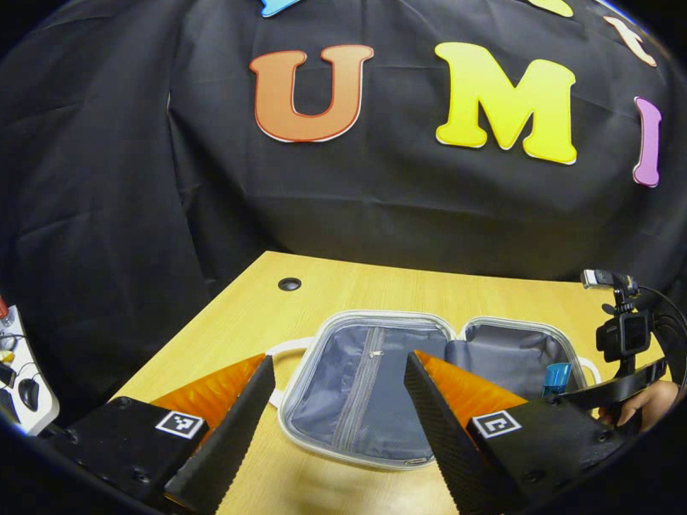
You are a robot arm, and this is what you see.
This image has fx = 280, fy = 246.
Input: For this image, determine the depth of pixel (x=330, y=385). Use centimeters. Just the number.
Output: 27.8
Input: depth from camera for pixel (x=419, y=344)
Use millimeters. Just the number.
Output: 342
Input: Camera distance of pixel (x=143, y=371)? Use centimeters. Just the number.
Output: 27.8
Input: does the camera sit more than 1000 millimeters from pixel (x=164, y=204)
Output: Nope.
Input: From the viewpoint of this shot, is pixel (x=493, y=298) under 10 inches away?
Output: Nope.
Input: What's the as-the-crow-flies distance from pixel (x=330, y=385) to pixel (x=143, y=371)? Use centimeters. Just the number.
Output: 27.6
